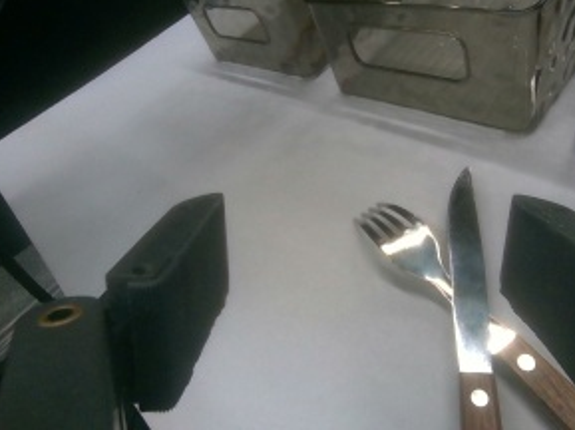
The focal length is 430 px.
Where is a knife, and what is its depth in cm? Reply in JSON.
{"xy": [480, 401], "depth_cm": 15.3}
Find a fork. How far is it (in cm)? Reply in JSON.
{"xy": [398, 231], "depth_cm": 21.4}
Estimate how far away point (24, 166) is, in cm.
42.1
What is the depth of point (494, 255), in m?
0.203
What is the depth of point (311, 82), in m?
0.360
